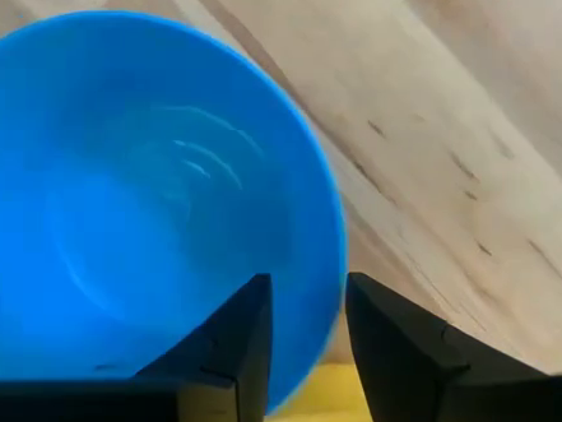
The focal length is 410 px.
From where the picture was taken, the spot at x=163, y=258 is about 15 cm away.
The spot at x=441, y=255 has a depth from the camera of 15 cm.
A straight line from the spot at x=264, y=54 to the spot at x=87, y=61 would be 6 cm long.
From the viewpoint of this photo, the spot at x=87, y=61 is 12 cm away.
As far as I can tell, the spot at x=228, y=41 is 14 cm from the camera.
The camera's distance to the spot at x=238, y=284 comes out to 15 cm.
